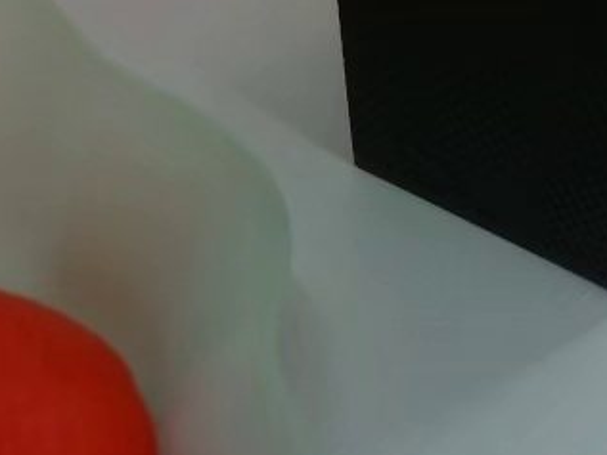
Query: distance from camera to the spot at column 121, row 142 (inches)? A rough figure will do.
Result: 9 in
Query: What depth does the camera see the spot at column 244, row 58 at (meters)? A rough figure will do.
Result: 0.29 m
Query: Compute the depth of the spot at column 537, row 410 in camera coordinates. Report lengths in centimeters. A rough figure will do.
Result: 24 cm
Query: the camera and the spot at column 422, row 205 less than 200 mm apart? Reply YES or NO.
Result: NO
